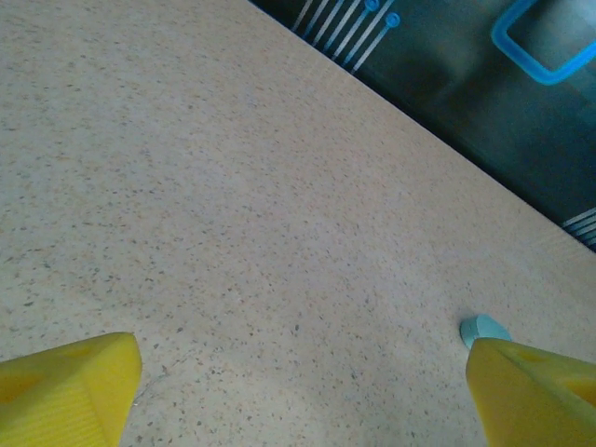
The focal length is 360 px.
Is pixel <491, 44> less than 300 mm out from the lens? Return a boolean.

false

How far into the scene is pixel <450, 431>, counting from the camera? Tell me briefly.

Depth: 327 mm.

Taking pixel <14, 240> as the reference, how far behind it is pixel <250, 151> in depth? Tell me briefly.

By about 139 mm.

Looking at this photo, what's the depth of pixel <378, 405>? Answer in a sentence.

It's 303 mm away.

How distant is pixel <320, 42> from pixel <250, 151>? Tell me briefly.

Best guess: 288 mm.

Given pixel <318, 104> and pixel <320, 42>, return the one farther from the camera. Answer in a sentence.

That would be pixel <320, 42>.

Say how far pixel <491, 44> is from pixel <318, 104>. Tell me briefly.

Approximately 261 mm.

